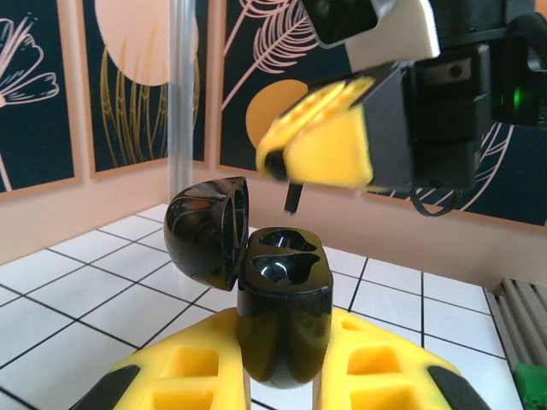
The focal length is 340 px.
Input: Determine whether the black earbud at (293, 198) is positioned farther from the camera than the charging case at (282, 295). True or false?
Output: true
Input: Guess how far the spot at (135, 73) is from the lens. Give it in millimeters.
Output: Looks like 674 millimeters.
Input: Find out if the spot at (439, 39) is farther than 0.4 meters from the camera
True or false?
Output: false
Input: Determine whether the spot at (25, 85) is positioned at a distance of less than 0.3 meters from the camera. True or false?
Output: false
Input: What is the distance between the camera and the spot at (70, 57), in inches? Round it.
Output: Somewhere near 21 inches.
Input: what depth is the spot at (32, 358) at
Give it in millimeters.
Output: It's roughly 353 millimeters from the lens.
